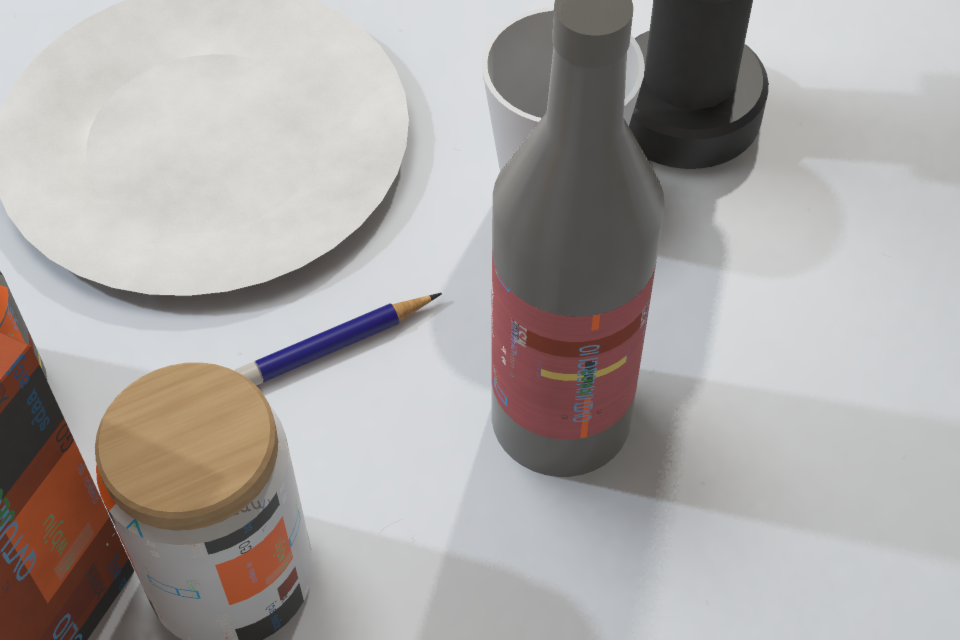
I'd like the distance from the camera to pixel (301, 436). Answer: The z-distance from the camera to pixel (301, 436) is 80.3 centimetres.
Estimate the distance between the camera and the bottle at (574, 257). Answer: The distance between the camera and the bottle at (574, 257) comes out to 63.2 centimetres.
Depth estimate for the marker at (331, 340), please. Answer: The marker at (331, 340) appears at a camera distance of 82.4 centimetres.
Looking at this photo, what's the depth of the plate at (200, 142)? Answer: The plate at (200, 142) lies at roughly 91.6 centimetres from the camera.
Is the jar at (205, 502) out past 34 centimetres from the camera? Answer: yes
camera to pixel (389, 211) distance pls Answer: From the viewpoint of this photo, pixel (389, 211) is 89.0 centimetres away.
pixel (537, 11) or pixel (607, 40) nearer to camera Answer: Pixel (537, 11) and pixel (607, 40) differ in depth, and the closer of them is pixel (607, 40).
